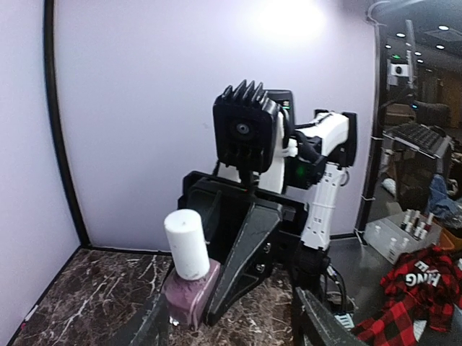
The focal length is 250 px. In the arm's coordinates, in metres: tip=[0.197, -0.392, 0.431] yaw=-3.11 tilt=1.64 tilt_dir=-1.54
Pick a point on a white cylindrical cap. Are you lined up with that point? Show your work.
White cylindrical cap: pixel (183, 223)
Where the gripper would land, going straight down: below the image
Offset right in the image: about -0.017 m
Offset up in the image: about 0.017 m
Image right, in the arm's axes = (cos(yaw), sin(yaw)) = (cos(-3.11), sin(-3.11)) = (-1.000, -0.032)
Image up, in the arm's axes = (-sin(yaw), cos(yaw)) = (0.032, -1.000)
Move = offset right * image right + offset up * image up = -0.017 * (-1.000, -0.032) + 0.017 * (0.032, -1.000) = (0.018, -0.016) m
Goal = tip + move = (0.197, -0.392) + (0.018, -0.016) = (0.215, -0.408) m
Length of the move = sqrt(0.018^2 + (-0.016)^2) = 0.024 m
Lined up (within 0.02 m)? 0.024 >= 0.02, so no
